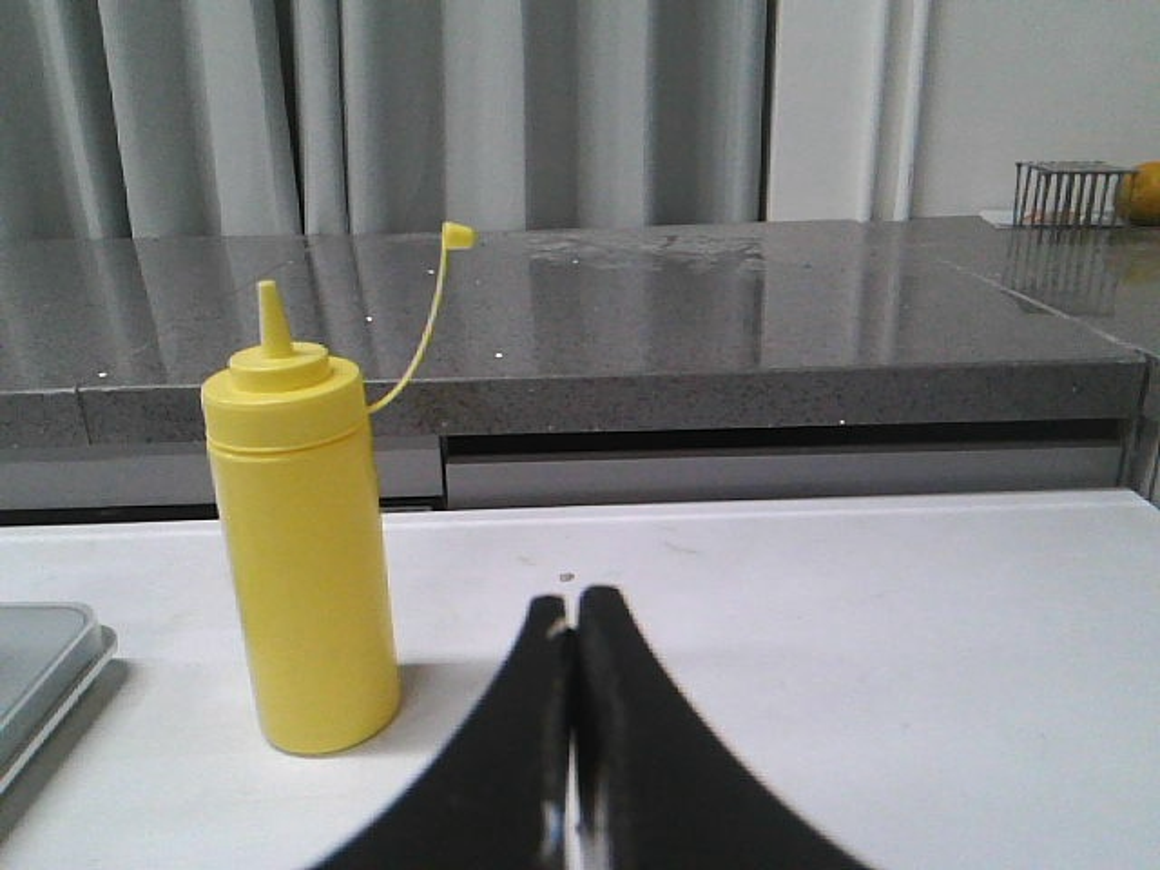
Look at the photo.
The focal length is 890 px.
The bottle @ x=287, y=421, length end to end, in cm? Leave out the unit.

19.7

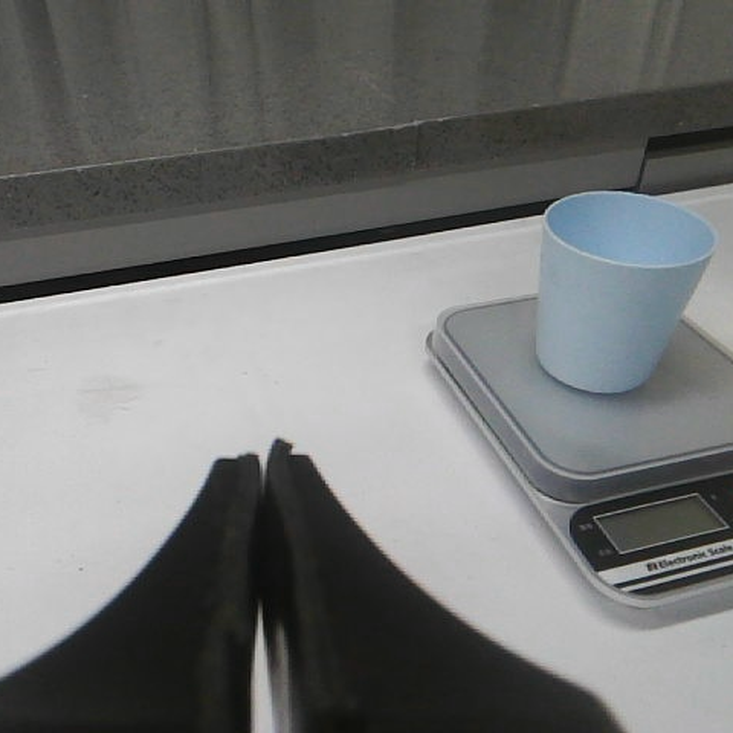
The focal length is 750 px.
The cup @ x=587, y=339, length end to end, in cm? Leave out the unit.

10.2

